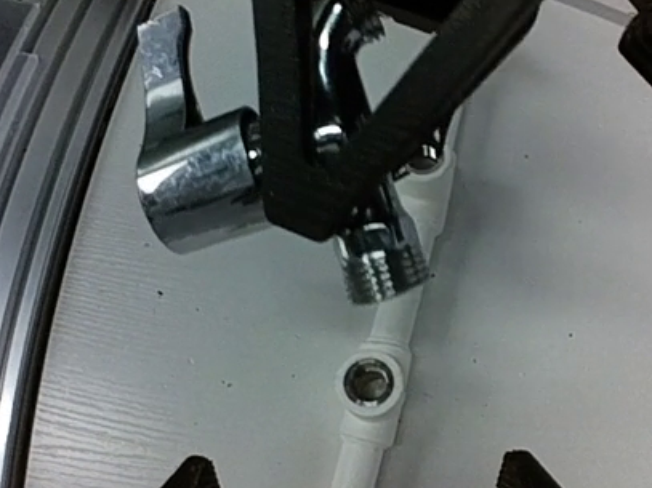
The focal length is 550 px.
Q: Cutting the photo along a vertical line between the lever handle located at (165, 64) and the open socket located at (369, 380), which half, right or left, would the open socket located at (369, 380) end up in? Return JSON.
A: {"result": "right"}
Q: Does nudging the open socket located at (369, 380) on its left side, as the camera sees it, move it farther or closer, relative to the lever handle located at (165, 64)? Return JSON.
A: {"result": "farther"}
